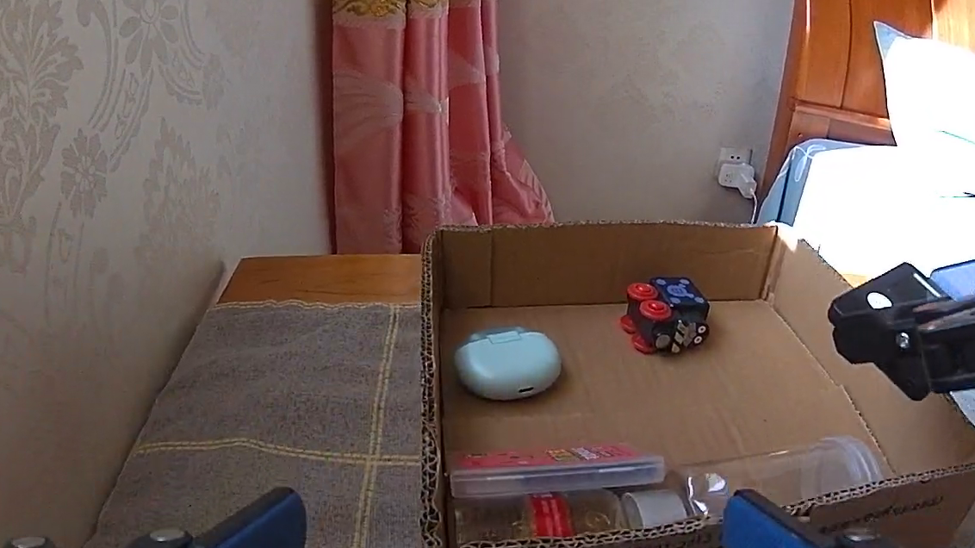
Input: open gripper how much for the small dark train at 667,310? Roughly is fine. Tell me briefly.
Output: The physical width of the small dark train at 667,310 comes out to 2 in.
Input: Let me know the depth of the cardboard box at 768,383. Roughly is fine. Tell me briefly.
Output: The depth of the cardboard box at 768,383 is 15 in.
